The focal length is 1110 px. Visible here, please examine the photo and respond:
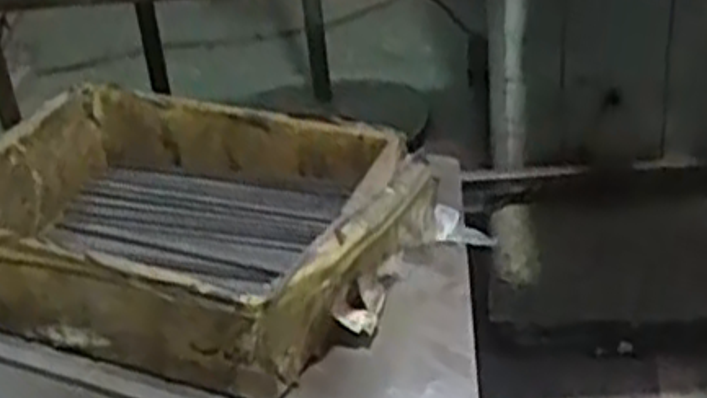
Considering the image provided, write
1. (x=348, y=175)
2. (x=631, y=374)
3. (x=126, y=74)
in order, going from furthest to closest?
(x=126, y=74), (x=631, y=374), (x=348, y=175)

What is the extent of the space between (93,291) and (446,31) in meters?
2.139

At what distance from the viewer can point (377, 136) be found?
0.673 meters

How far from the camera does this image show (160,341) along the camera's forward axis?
59.3 centimetres

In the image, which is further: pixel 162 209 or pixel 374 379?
pixel 162 209

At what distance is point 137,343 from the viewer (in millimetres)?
604

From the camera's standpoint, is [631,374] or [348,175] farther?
[631,374]

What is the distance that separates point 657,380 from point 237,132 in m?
1.113

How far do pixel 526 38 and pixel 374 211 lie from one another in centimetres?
131.3

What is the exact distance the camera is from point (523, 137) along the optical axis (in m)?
2.127

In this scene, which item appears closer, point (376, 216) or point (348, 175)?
point (376, 216)

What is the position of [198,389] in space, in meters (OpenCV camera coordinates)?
(-0.083, 0.102, 0.597)

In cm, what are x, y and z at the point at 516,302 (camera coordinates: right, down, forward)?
(25.9, 16.4, 174.2)

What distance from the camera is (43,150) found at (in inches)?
28.69

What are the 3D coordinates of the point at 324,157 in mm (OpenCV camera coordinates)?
(-18, -26, 694)

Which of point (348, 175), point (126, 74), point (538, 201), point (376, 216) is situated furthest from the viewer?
point (126, 74)

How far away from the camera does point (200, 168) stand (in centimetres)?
74.5

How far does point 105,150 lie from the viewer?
77.6cm

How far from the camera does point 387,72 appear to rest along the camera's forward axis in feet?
9.726

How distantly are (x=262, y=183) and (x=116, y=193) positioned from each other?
10.9cm

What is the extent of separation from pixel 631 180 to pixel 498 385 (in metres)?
0.552

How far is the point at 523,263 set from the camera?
1.796m

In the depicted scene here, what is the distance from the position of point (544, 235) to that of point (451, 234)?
1.638 metres
